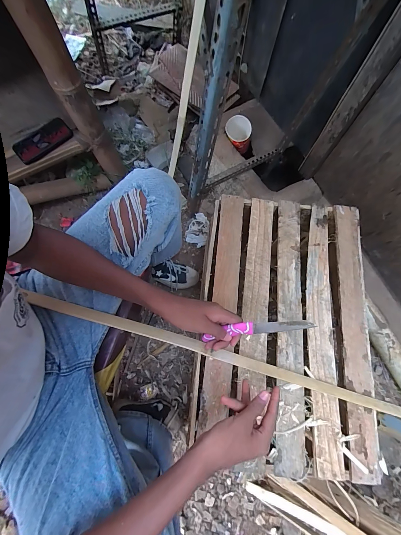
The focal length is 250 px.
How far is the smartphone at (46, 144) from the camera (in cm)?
74.5
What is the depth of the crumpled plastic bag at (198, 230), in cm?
99.1
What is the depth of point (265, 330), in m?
0.38
